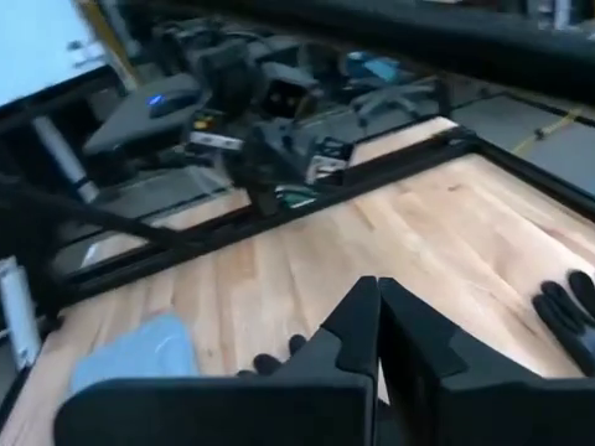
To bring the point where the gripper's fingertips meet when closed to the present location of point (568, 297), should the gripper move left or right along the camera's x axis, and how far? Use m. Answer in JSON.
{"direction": "right", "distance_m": 0.241}

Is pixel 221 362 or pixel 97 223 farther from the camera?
pixel 97 223

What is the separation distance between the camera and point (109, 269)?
701mm

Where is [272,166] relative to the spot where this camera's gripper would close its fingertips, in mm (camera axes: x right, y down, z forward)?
(-46, -75, 297)

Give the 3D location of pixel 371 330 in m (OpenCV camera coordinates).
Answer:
(0.014, 0.020, 0.072)

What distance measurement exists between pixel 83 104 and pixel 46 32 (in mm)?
574

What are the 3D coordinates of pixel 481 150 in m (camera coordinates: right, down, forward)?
(0.316, -0.124, 0.656)

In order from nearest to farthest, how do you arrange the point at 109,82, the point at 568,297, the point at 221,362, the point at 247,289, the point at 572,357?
the point at 572,357, the point at 568,297, the point at 221,362, the point at 247,289, the point at 109,82

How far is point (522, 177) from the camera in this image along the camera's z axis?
56.3 centimetres

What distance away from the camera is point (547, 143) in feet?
6.811

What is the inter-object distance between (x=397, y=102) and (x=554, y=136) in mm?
1251

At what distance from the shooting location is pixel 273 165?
40.3 centimetres

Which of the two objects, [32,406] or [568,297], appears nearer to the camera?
[568,297]

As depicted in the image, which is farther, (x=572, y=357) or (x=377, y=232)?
(x=377, y=232)

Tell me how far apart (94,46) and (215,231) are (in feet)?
8.588

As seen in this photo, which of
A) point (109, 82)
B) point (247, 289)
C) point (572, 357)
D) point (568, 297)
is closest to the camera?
point (572, 357)

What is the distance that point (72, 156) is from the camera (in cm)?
294.6

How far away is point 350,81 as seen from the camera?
3.032 m

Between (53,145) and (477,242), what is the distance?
9.876 ft

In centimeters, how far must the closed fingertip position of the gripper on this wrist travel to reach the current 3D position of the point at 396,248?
43.5

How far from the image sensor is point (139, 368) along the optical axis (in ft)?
1.383

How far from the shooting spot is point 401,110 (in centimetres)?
297.5

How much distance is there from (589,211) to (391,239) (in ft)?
0.814

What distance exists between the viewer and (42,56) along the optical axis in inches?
100.13

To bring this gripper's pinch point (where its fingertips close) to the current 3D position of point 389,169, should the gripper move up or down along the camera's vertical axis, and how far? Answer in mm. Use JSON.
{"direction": "up", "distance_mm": 113}

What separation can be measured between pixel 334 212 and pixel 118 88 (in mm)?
2752

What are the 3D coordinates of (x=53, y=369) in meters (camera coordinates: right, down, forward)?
(-0.309, 0.188, 0.544)
